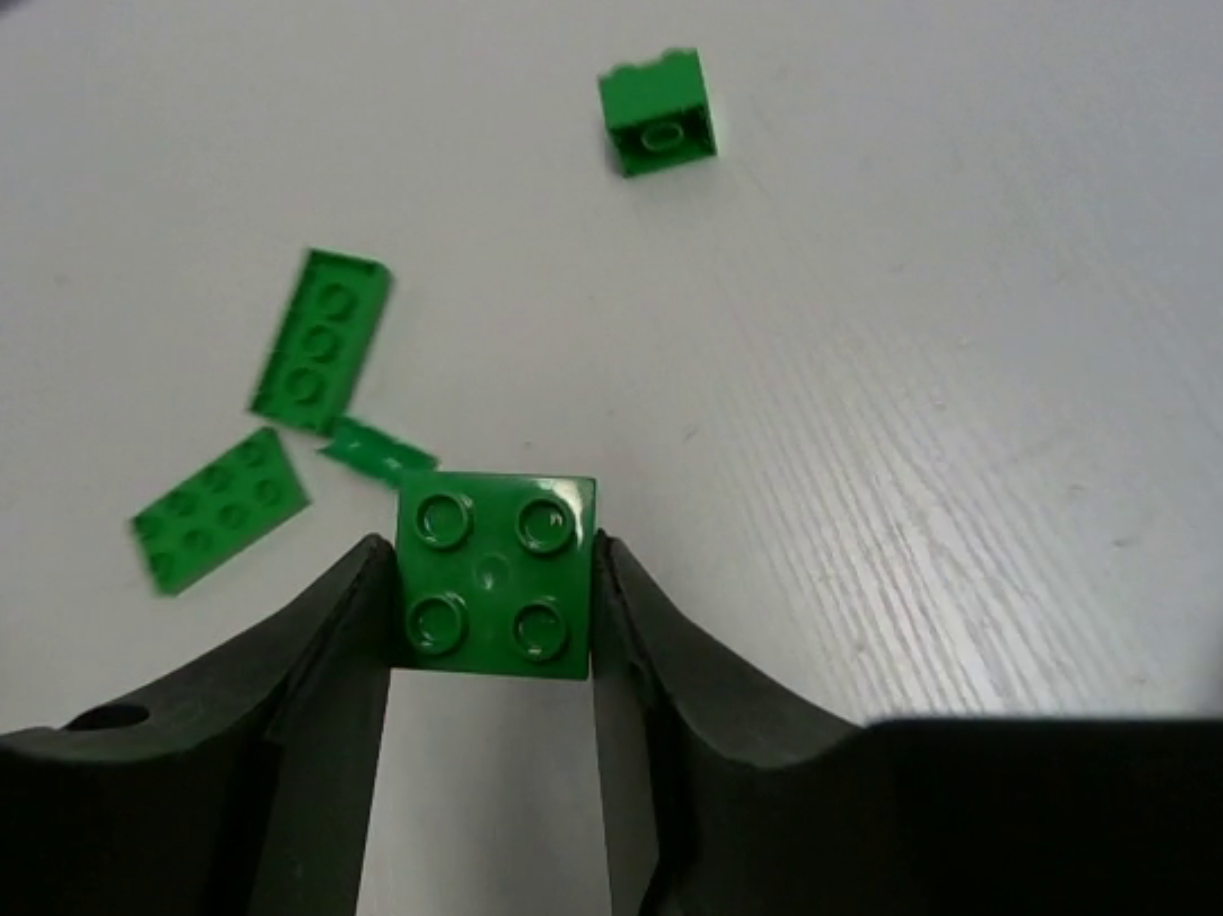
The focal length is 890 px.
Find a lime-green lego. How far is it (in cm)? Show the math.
Position in the image: (495, 547)
Edges: (490, 673), (498, 474)
Span in pixels = √((498 − 490)² + (673 − 474)²) = 199 px
True span ≈ 3.1 cm
Depth = focal length × true span / span in pixels = 890 × 3.1 / 199 = 13.9 cm
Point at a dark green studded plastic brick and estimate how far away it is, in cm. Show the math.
Position in the image: (244, 490)
Edges: (146, 561), (290, 462)
Span in pixels = √((290 − 146)² + (561 − 462)²) = 175 px
True span ≈ 6.3 cm
Depth = focal length × true span / span in pixels = 890 × 6.3 / 175 = 32.0 cm
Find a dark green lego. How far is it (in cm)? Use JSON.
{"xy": [359, 445], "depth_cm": 29.0}
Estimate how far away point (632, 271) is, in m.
0.29
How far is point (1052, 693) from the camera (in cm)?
23.0
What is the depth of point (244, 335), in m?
0.33
